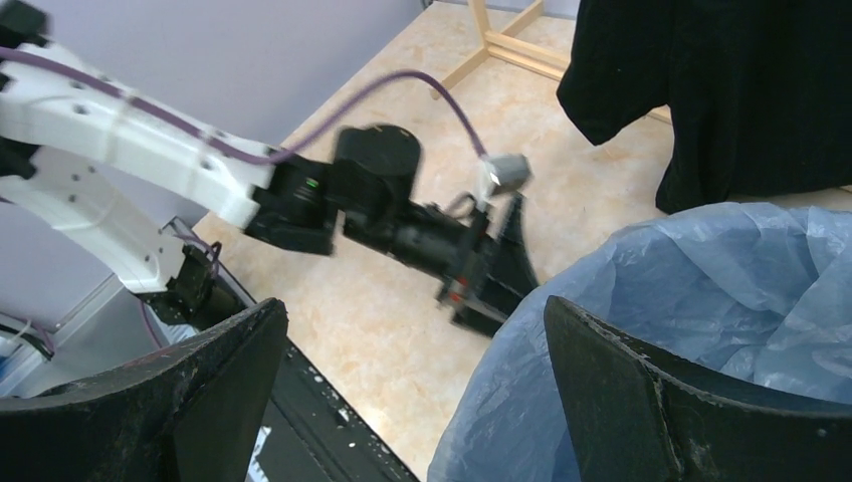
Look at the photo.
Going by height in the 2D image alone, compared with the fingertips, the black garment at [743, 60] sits higher.
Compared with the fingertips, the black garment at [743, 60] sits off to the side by 227 mm to the right.
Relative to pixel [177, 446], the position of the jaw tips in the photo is higher.
